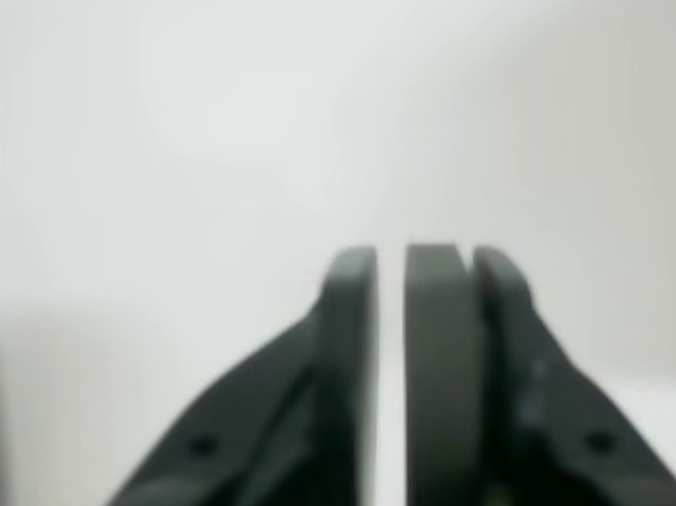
depth at the point at (137, 409) (centimetres): 29.0
measured depth of the point at (326, 39) (centimetres): 25.5
distance from the point at (408, 7) to the point at (326, 39) (centimetres): 2.6
the point at (408, 7) z-depth (centimetres): 24.1
the point at (241, 241) depth value (centimetres): 26.9
